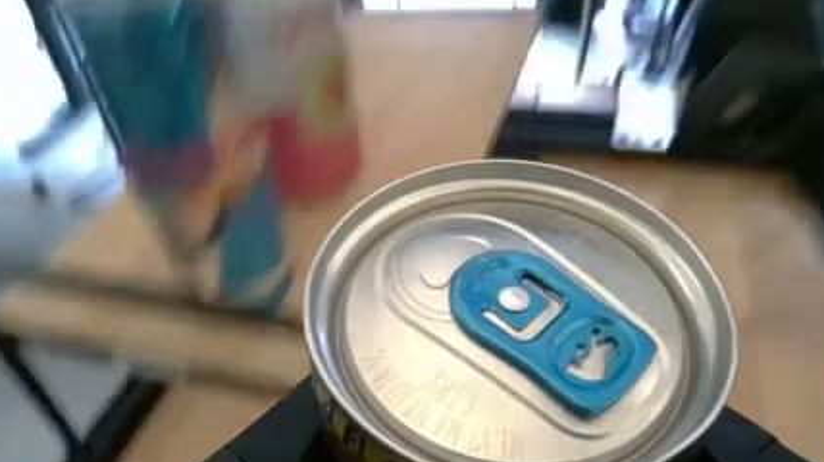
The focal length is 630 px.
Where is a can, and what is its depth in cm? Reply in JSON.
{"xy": [518, 326], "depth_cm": 7.9}
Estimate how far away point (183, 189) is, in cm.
21.6
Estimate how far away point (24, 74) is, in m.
3.136
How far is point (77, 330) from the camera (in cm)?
26.7
